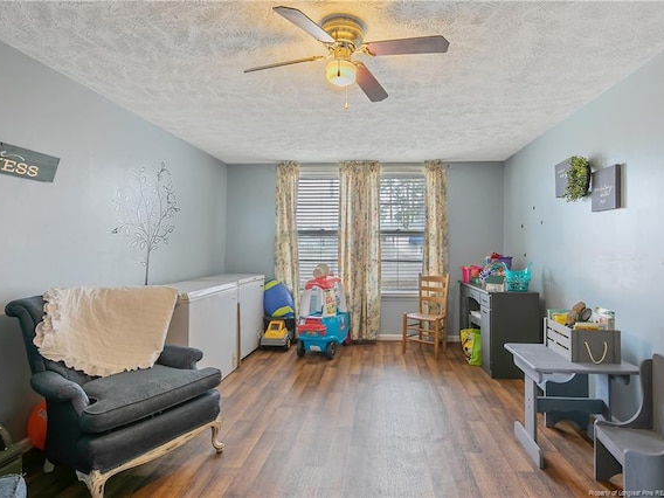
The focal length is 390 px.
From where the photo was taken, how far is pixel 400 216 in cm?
552

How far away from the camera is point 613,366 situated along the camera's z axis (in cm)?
234

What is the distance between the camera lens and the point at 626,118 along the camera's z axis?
8.77ft

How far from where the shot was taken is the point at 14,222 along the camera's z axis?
2.45 meters

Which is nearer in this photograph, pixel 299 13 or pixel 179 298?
pixel 299 13

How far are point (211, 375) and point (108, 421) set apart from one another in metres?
0.63

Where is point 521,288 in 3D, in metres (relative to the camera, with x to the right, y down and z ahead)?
(1.97, 0.41, 4.04)

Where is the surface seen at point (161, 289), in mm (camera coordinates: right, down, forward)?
(-1203, 286, 2813)

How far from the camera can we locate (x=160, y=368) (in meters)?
2.56

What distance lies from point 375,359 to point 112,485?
300 centimetres

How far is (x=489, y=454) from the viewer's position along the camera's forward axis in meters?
2.51

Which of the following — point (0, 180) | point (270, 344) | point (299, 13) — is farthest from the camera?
point (270, 344)

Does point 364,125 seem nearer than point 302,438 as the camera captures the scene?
No

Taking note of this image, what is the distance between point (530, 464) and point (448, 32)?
258cm

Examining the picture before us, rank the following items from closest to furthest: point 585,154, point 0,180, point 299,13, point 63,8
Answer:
1. point 299,13
2. point 63,8
3. point 0,180
4. point 585,154

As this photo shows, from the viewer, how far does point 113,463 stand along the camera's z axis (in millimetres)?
2007

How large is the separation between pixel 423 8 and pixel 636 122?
1.73 metres

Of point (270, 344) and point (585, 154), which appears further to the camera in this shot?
point (270, 344)

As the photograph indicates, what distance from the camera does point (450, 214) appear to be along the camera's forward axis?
5.39 m

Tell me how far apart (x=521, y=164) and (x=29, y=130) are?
4.70 metres

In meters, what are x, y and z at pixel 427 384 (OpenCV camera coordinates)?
(0.93, 1.32, 3.82)

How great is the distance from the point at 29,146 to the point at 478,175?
4.85m

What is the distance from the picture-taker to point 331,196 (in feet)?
18.3
